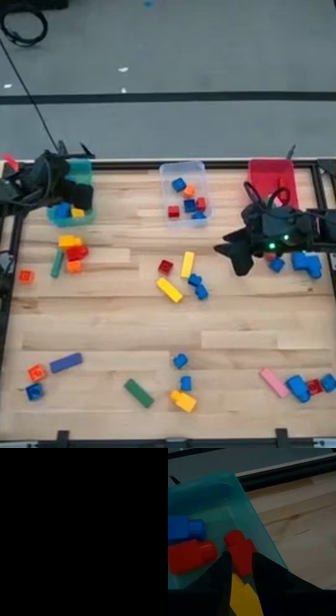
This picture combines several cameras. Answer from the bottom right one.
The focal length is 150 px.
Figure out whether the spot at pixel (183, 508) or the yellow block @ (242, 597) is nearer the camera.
The yellow block @ (242, 597).

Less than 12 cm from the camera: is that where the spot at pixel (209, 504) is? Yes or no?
No.

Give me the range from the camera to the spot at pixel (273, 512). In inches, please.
Around 9.9 in.

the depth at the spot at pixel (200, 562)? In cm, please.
Around 17.3 cm.

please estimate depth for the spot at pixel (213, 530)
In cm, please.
Around 21.9 cm.

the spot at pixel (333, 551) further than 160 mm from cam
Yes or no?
Yes.

